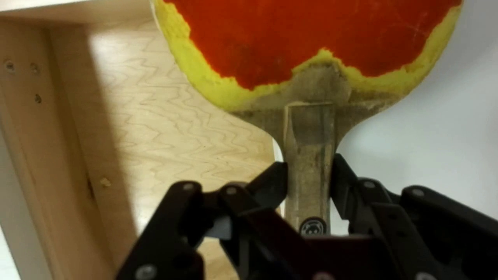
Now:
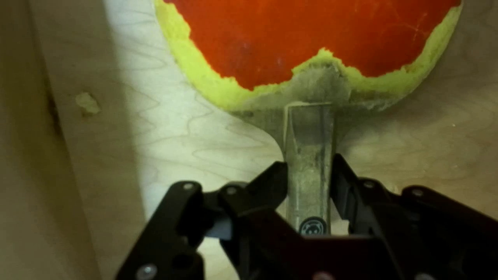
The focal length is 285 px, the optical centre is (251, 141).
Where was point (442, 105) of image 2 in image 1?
hidden
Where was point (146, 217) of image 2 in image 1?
[131, 234]
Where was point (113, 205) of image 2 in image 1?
[114, 229]
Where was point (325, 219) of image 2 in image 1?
moved
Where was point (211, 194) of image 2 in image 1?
on the gripper
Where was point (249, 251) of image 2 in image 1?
on the gripper
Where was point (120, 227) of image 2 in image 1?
[118, 239]
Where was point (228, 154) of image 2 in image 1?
hidden
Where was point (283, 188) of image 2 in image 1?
on the gripper
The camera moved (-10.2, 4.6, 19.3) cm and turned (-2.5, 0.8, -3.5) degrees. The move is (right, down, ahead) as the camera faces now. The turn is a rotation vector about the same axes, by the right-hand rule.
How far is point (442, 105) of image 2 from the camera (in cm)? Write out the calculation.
Same point in image 1: hidden, so can't triangulate
Estimated depth ≈ 18.4 cm
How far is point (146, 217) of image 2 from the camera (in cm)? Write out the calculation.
Same point in image 1: (131, 234)
Lens distortion: small
Without the rotation = (131, 234) rotated by (2.5, -0.8, 3.5) degrees = (123, 213)
Parallax in x = 123 - 146 = -23 px
Pixels from centre = 123 - 251 = -128 px
Depth = (focal length · move right - pixels from centre · move ahead) / parallax = (285 · (-10.2) - (-128) · 19.3) / (-23) = (-2907 - (-2470.4)) / (-23) = -436.6 / (-23) = 19.0 cm
